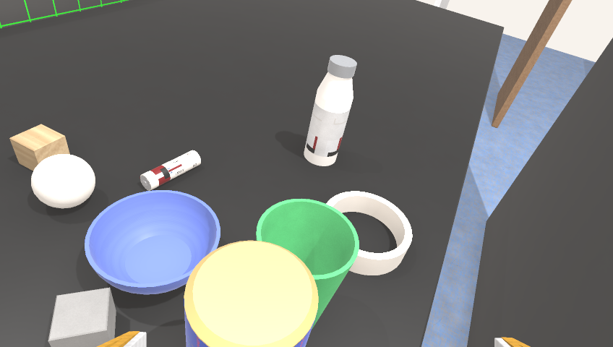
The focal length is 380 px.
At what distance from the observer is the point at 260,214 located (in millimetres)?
392

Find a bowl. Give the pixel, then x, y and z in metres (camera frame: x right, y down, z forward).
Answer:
(151, 241), at (-0.139, 0.060, 0.338)

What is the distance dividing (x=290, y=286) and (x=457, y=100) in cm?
61.8

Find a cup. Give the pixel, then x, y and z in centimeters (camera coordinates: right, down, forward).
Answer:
[313, 241], at (0.5, 5.3, 29.8)

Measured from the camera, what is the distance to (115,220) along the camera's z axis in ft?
1.057

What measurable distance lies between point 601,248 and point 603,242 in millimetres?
11

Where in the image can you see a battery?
[170, 170]

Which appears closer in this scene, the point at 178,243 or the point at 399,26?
the point at 178,243

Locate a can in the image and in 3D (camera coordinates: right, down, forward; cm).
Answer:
[250, 298], at (-2.7, 6.0, 18.1)

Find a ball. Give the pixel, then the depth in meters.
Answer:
(63,181), 0.325 meters

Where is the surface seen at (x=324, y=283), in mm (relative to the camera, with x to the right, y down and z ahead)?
(11, 69, 235)

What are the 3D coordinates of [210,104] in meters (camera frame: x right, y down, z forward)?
(-0.136, -0.098, 0.539)

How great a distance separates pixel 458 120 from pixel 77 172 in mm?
557

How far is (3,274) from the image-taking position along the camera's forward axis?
11.62 inches

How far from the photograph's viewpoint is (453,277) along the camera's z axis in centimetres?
132.0

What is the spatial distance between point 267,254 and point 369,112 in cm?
44.2

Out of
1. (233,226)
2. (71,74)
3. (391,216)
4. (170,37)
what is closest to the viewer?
(233,226)

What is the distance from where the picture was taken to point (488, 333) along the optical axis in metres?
1.009

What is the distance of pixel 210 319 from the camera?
0.556ft

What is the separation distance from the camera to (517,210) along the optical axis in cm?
123.8

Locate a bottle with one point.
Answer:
(330, 111)

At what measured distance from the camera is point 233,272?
0.625 ft

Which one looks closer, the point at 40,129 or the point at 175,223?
the point at 175,223
